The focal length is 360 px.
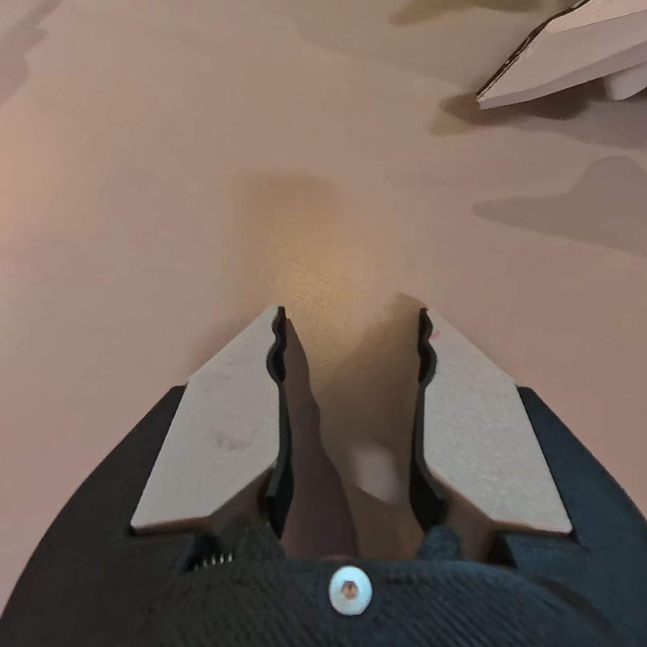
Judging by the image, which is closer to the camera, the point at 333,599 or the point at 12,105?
the point at 333,599

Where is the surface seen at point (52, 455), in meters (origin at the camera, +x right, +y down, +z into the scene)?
(-0.109, 0.055, 0.154)

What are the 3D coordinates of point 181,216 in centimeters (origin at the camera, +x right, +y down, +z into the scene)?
(-6.7, -5.1, 18.3)

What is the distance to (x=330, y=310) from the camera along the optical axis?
158 millimetres

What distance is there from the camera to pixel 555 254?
0.153 metres

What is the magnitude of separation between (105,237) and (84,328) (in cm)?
4.5

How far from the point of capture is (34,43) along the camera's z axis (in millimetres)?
231

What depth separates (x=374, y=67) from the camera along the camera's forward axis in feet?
0.647

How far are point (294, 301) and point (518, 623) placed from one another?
5.28 inches

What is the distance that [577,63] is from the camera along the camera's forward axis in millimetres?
111

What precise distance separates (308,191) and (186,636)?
169 millimetres

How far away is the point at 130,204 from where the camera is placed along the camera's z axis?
18.9 cm

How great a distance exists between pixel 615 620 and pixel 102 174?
243mm

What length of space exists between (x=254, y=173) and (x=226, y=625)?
7.12 inches

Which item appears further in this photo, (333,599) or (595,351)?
(595,351)

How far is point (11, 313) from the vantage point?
0.582ft

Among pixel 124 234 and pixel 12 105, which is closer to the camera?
pixel 124 234

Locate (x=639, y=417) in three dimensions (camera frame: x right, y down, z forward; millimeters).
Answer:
(125, 37, 128)

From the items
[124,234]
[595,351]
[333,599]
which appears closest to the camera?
[333,599]

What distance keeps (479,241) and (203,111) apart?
15.8 centimetres

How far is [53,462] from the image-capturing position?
0.503 feet

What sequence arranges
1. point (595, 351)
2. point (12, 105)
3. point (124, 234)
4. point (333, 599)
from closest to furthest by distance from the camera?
point (333, 599) → point (595, 351) → point (124, 234) → point (12, 105)

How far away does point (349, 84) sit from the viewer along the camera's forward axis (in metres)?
0.196
